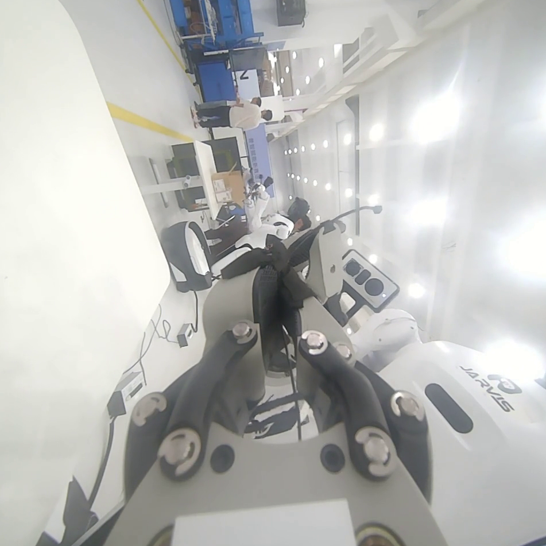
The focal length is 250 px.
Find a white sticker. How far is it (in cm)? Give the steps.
Location: (261, 540)
Opposite edges: (170, 540), (355, 540)
Size in pixels = 355 − 170 = 185 px
Physical size ≈ 3.8 cm
Distance = focal length × physical size / size in pixels = 250 × 3.8 / 185 = 5.1 cm
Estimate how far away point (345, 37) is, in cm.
476.0
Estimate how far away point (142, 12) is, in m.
3.305
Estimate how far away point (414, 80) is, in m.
4.277
